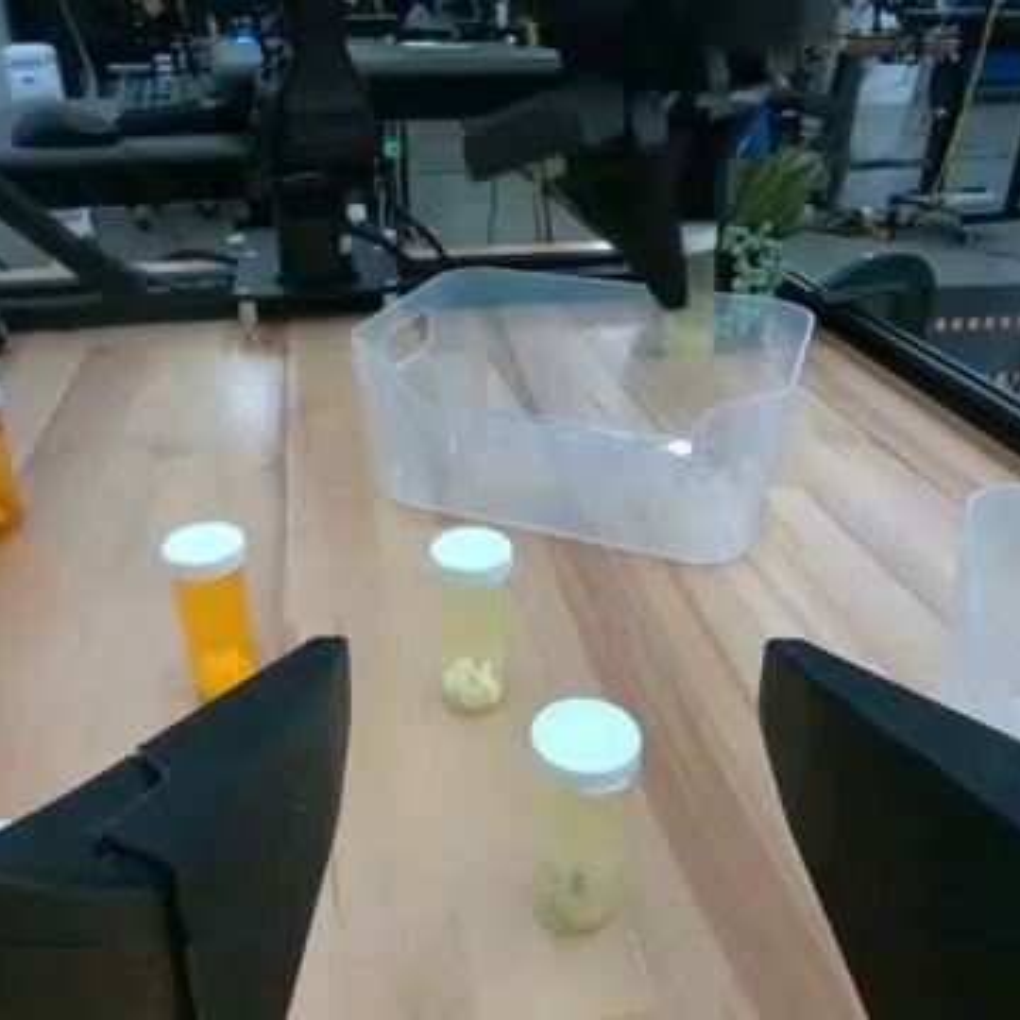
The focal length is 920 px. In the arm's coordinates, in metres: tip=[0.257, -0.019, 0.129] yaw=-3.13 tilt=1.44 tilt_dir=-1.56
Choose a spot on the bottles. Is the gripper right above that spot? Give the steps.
Bottles: at (579, 808)
Going straight down, the gripper lands: below the image
Offset right in the image ≈ 0.015 m
Offset up in the image ≈ 0.079 m
Image right, in the arm's axes = (cos(yaw), sin(yaw)) = (cos(-3.13), sin(-3.13)) = (-1.000, -0.012)
Image up, in the arm's axes = (-sin(yaw), cos(yaw)) = (0.012, -1.000)
Move = offset right · image right + offset up · image up = 0.015 · (-1.000, -0.012) + 0.079 · (0.012, -1.000) = (-0.014, -0.079) m
Goal = tip + move = (0.257, -0.019) + (-0.014, -0.079) = (0.243, -0.098) m
Length of the move = √((-0.014)² + (-0.079)²) = 0.080 m
Lined up (within 0.02 m)? 0.080 ≥ 0.02, so no
